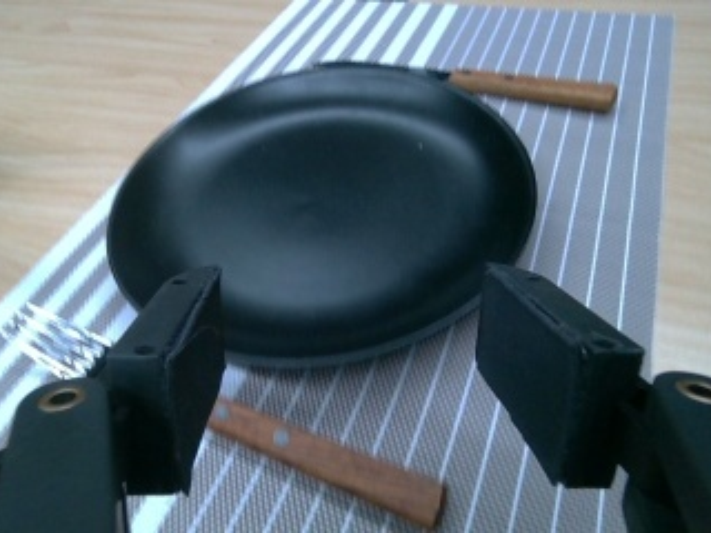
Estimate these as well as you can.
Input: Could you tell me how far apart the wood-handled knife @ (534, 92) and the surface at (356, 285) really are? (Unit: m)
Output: 0.179 meters
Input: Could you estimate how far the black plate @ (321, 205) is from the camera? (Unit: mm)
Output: 264 millimeters
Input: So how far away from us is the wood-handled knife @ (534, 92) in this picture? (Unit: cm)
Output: 30.9 centimeters
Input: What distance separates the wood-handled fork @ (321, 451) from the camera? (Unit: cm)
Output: 17.6 centimeters
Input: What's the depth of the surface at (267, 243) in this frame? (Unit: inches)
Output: 9.8 inches
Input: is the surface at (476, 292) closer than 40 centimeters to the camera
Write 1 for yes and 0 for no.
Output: 1
